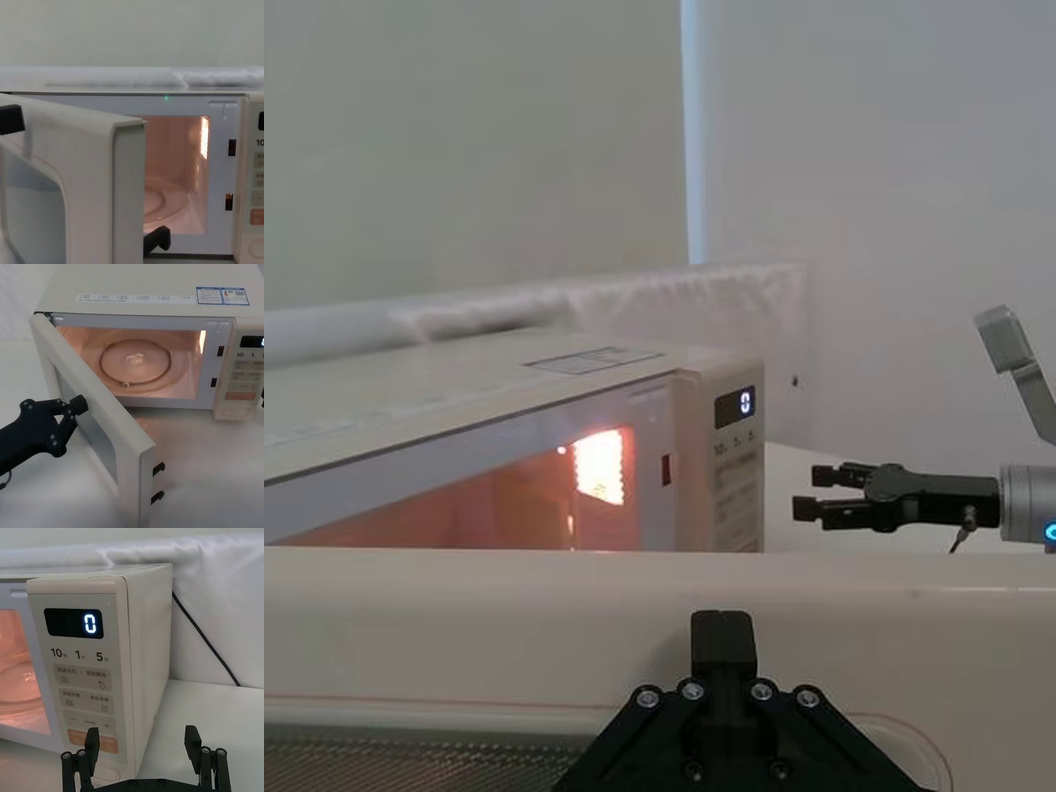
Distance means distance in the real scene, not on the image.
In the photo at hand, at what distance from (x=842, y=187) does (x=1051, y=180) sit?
288 mm

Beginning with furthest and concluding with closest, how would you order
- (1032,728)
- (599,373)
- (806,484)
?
(806,484) → (599,373) → (1032,728)

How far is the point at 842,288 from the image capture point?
3.408 feet

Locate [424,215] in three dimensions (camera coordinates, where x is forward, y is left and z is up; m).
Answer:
(0.730, 0.259, 0.200)

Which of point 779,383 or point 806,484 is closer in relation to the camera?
point 806,484

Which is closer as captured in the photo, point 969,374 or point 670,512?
point 670,512

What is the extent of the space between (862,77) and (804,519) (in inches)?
29.56

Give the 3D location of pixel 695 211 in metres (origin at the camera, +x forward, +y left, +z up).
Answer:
(1.123, -0.062, 0.316)

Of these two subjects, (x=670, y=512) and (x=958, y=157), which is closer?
(x=670, y=512)

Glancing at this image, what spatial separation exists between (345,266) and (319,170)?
0.09m

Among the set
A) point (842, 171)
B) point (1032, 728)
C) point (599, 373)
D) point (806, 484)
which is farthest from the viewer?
point (842, 171)

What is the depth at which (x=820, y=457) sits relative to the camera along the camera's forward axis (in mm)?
1000

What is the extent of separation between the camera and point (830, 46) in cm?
96.5

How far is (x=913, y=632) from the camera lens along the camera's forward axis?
17.4cm

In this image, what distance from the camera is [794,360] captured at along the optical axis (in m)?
1.11

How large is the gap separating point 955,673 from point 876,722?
2.5 centimetres

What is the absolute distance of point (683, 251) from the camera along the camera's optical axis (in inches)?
43.84

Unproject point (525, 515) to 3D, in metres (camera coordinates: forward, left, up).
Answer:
(0.555, 0.113, -0.101)

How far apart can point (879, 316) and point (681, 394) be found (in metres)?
0.66

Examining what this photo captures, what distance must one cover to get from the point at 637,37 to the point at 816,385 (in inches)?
23.93

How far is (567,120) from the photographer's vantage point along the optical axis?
0.87 metres

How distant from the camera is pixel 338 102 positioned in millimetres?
645

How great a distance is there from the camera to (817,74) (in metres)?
0.98
